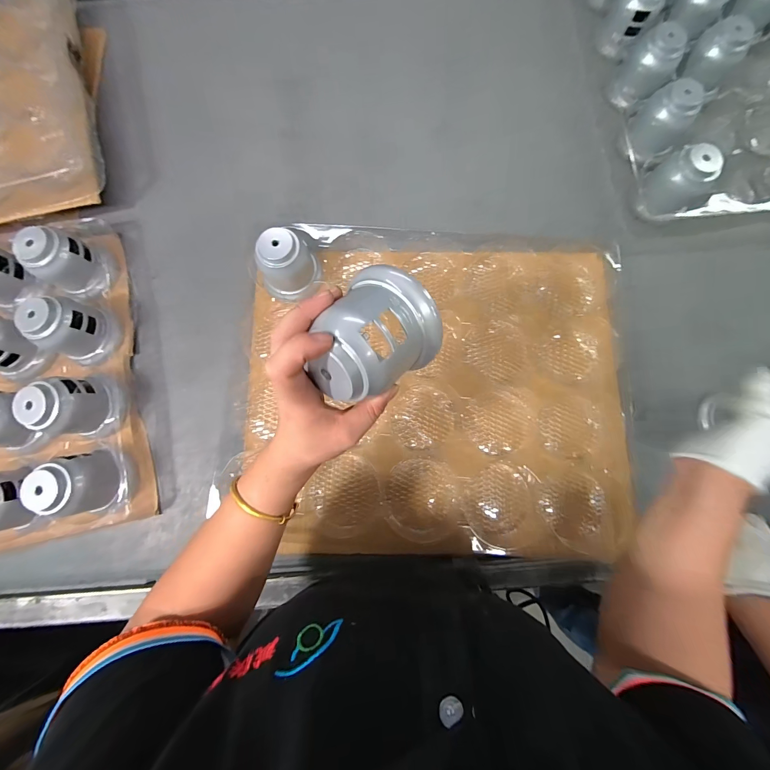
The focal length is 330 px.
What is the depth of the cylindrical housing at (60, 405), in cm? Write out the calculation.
Endpoints: (10, 405), (122, 405)
True size ~ 14.5 cm
Size in pixels = 122 - 10 = 112 px
Distance from the camera = focal length * true size / size in pixels = 330 * 14.5 / 112 = 42.7 cm
